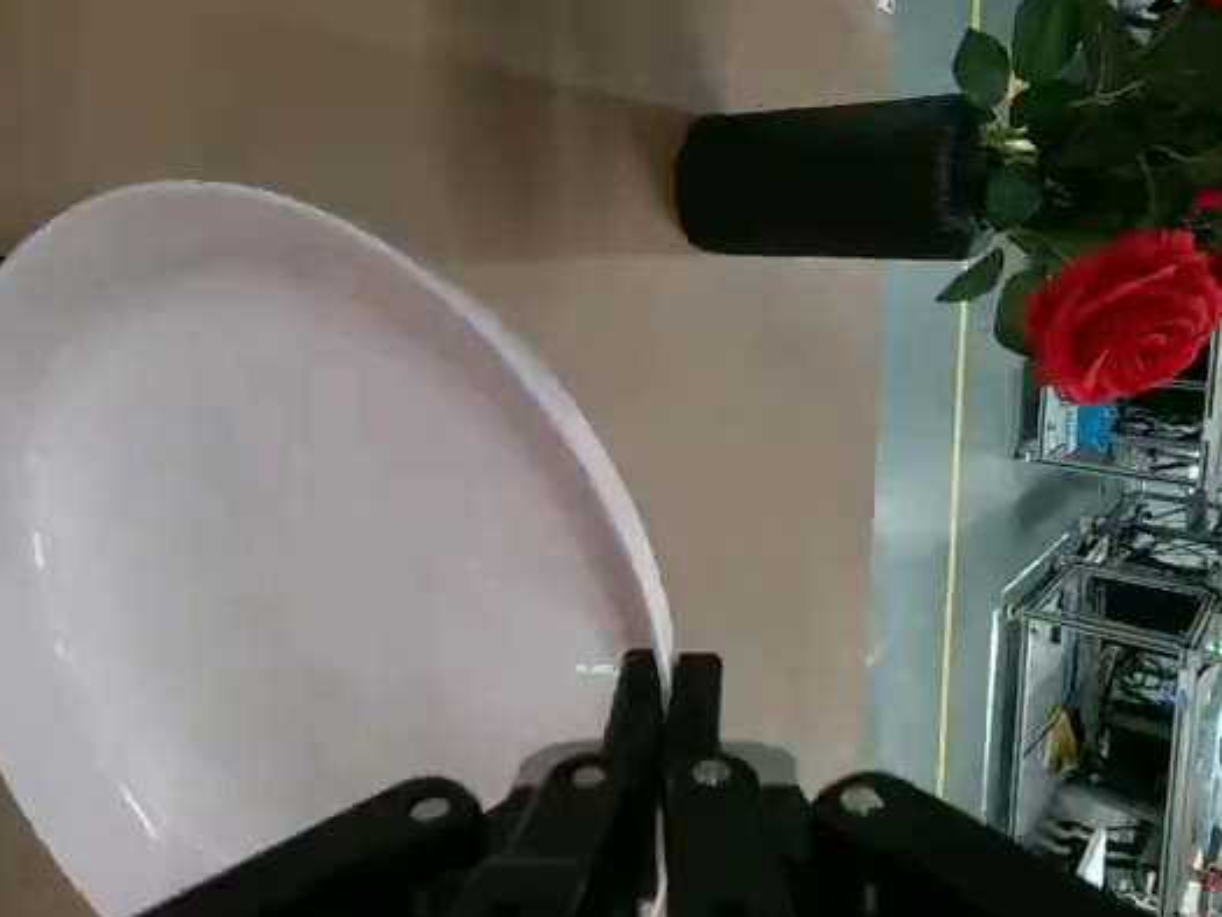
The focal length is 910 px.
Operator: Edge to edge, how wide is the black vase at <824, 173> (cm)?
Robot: Just about 8.9 cm.
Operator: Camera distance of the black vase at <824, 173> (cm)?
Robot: Roughly 53.2 cm from the viewpoint.
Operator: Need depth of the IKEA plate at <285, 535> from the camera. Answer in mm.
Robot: Somewhere near 180 mm.
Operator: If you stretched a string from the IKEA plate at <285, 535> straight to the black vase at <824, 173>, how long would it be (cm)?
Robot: approx 41.0 cm
